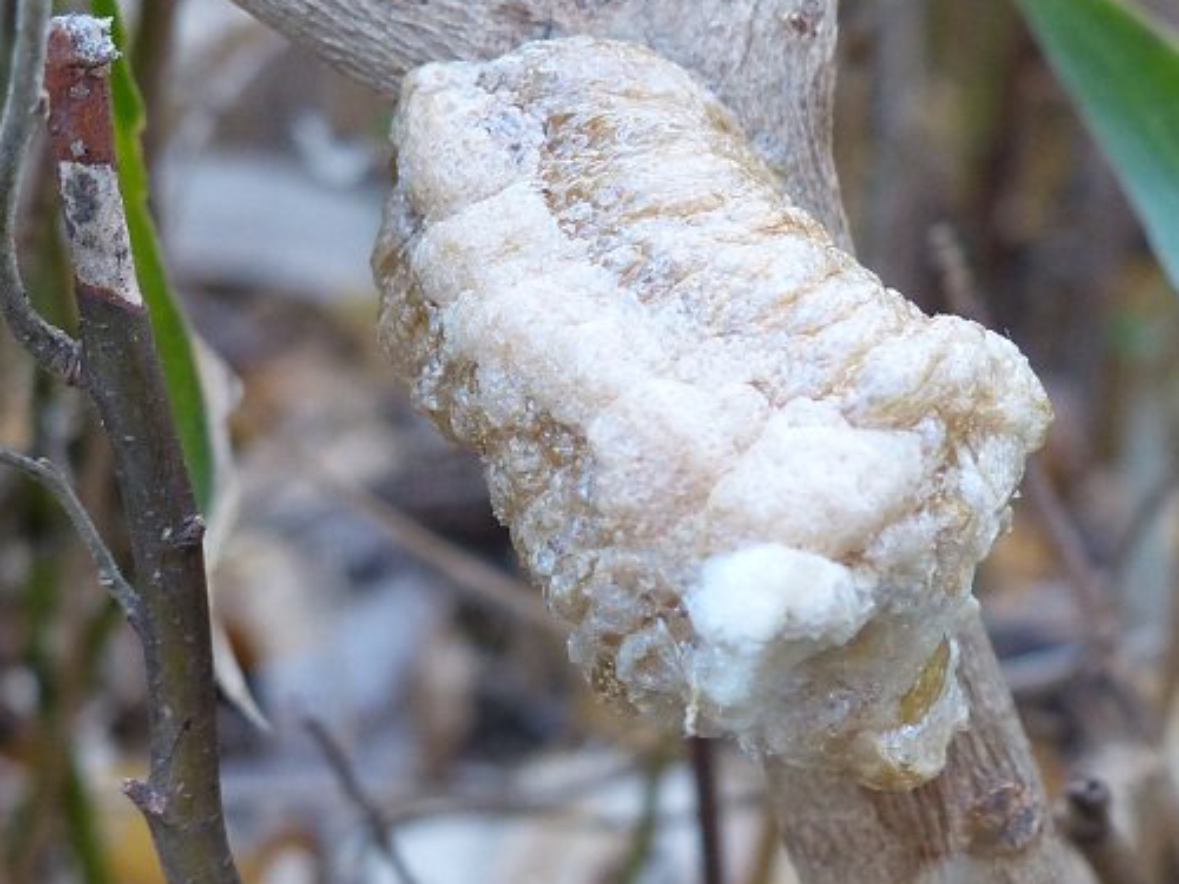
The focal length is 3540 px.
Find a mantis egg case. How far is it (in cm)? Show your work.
Pixel: (699, 406)
Opposite edges: (432, 67), (953, 734)
Span in pixels = √((953 - 432)² + (734 - 67)²) = 846 px
Actual span ≈ 3.9 cm
Depth = focal length × actual span / span in pixels = 3540 × 3.9 / 846 = 16.3 cm
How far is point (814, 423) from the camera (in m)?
0.158
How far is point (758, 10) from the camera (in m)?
0.184
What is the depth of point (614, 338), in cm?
16.2
